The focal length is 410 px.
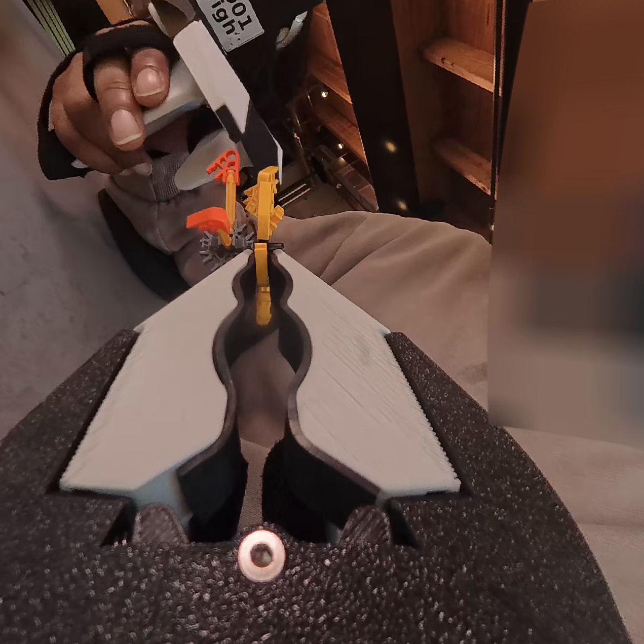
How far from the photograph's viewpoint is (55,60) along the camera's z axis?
46.0cm

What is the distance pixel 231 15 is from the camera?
245 millimetres

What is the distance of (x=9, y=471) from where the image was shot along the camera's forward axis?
0.200 feet

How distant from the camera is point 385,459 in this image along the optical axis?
0.072 m

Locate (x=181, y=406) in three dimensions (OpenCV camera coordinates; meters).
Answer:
(-0.028, 0.016, 0.076)

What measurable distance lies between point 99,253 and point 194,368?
26.6 centimetres

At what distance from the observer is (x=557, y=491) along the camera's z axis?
27.7 centimetres

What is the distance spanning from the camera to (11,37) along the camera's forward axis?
0.348 meters

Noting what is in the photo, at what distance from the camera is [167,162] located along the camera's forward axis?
29.1 centimetres

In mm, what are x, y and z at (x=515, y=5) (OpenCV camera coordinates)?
(1256, -2142, 2828)

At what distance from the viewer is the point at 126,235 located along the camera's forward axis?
1.134 feet

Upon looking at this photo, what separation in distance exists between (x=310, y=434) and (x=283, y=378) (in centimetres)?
27.8

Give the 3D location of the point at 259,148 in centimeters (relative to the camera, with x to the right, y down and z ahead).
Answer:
(-3.0, -7.9, 17.8)

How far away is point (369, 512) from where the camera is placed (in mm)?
64

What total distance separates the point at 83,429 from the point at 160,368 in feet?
0.062
